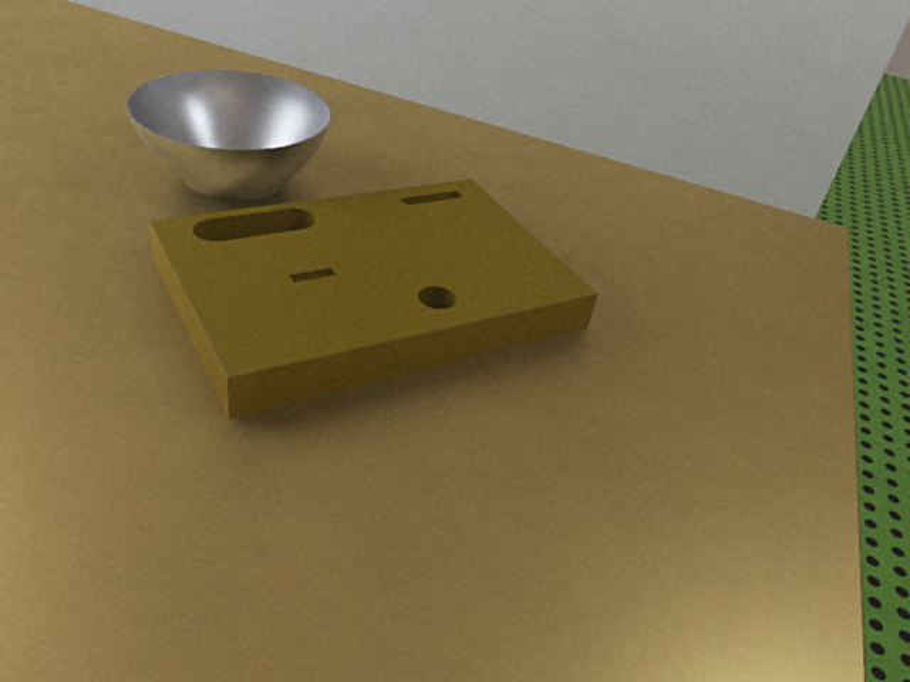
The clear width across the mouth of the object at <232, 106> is 122 mm.
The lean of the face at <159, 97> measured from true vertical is 23 deg.
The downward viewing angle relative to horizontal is 37 deg.
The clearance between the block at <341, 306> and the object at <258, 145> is 28 mm.
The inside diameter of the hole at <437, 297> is 20 mm.
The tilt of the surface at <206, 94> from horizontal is 64 deg.
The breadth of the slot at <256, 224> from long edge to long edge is 24 mm.
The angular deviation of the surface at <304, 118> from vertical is 28 deg.
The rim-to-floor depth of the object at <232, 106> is 46 mm.
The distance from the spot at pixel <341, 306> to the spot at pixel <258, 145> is 218 mm.
